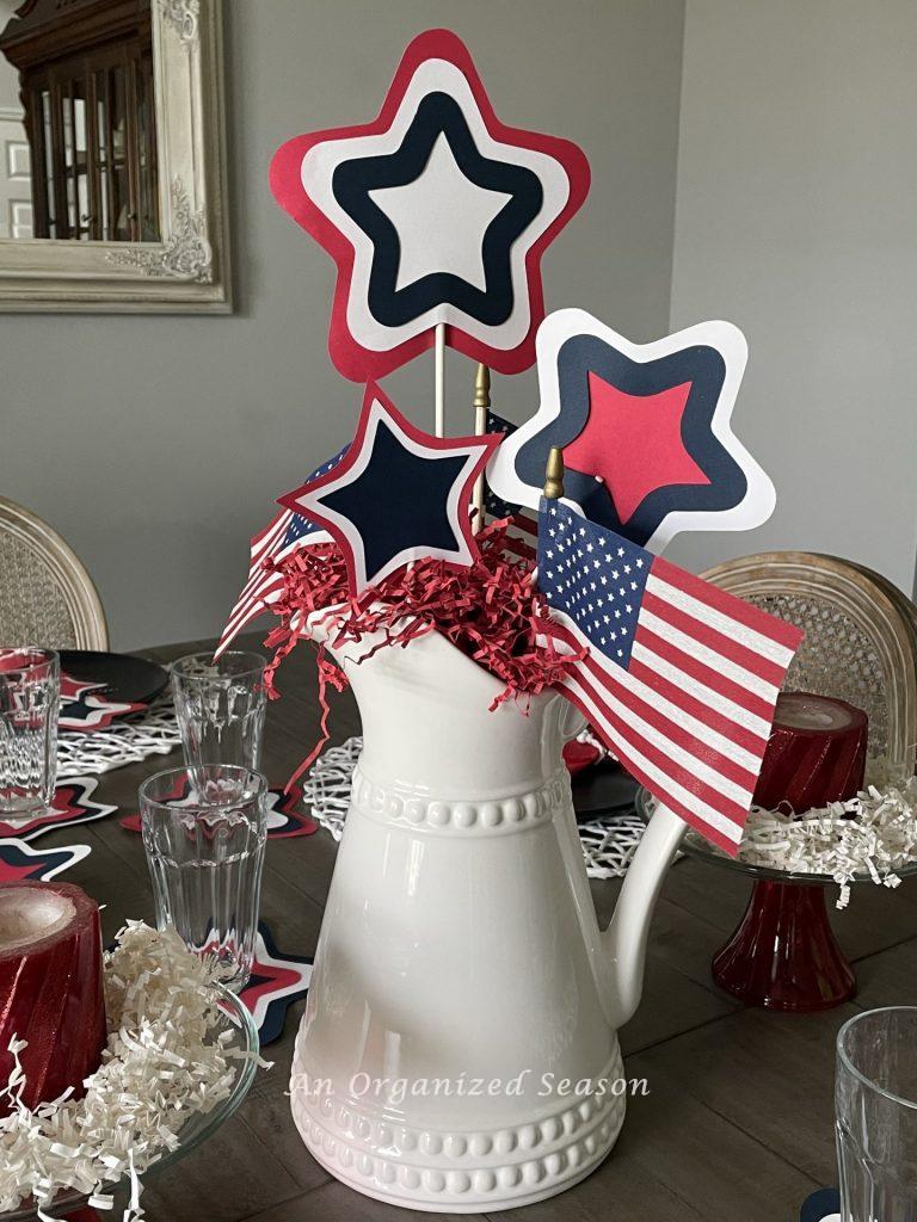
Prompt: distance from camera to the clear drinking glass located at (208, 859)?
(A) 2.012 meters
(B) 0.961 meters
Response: B

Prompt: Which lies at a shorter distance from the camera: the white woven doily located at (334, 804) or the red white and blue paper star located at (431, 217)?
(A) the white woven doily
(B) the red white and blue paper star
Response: B

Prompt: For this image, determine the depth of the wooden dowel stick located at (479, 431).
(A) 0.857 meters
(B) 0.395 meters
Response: A

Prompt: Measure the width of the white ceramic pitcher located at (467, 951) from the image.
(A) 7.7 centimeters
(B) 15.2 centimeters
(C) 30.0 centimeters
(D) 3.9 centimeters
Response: B

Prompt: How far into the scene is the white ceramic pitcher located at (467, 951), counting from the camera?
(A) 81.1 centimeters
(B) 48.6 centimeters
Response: A

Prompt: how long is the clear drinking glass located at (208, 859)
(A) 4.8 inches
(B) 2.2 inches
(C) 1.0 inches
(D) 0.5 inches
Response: A

